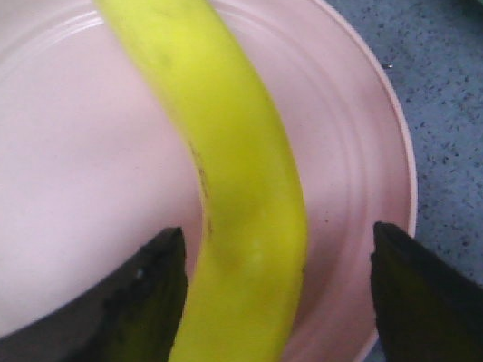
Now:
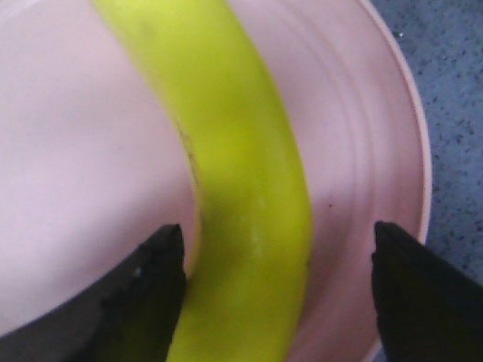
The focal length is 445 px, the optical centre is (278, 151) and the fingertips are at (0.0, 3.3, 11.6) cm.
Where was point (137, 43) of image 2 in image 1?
[156, 73]
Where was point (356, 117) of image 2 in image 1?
[350, 139]
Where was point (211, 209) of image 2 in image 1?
[217, 219]
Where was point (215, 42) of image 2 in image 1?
[224, 71]
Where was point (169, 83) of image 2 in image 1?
[184, 108]
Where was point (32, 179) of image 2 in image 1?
[57, 195]
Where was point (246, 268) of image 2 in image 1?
[246, 273]
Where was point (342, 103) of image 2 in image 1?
[336, 127]
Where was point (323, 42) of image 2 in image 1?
[319, 72]
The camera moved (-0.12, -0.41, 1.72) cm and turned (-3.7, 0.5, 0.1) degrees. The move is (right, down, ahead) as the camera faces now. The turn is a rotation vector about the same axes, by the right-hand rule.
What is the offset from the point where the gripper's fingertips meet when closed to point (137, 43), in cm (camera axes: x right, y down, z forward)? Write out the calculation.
Match in image 1: (156, 73)
Lens distortion: small
With the camera's turn undone = (156, 73) rotated by (3.7, -0.5, -0.1) degrees = (150, 43)
Disparity in x = 150 - 137 = 13 px
Pixels from centre = 150 - 278 = -128 px
Depth = (focal length * move right - pixels from centre * move ahead) / disparity = (445 * (-0.12) - (-128) * 1.72) / 13 = (-53.4 - (-220.16)) / 13 = 166.76 / 13 = 12.8 cm
Right of the camera = (x - centre x) * depth / focal length = (137 - 278) * 12.8 / 445 = -4.1 cm
Down from the camera = (y - centre y) * depth / focal length = (43 - 151) * 12.8 / 445 = -3.1 cm
From the fingertips = (right, down, depth) - fingertips = (-4.1, -3.1, 12.8) - (0.0, 3.3, 11.6) = (-4.1, -6.4, 1.2) cm
Between the fingers? no
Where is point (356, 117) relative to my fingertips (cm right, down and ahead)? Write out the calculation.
Match in image 1: (350, 139)
Lens distortion: small, but the point shifts too little to triangulate reliably
Depth by eye: about 16.9 cm
Right of the camera = (x - centre x) * depth / focal length = (356 - 278) * 16.9 / 445 = 3.0 cm
Down from the camera = (y - centre y) * depth / focal length = (117 - 151) * 16.9 / 445 = -1.3 cm
From the fingertips = (right, down, depth) - fingertips = (3.0, -1.3, 16.9) - (0.0, 3.3, 11.6) = (3.0, -4.6, 5.3) cm
Between the fingers? no
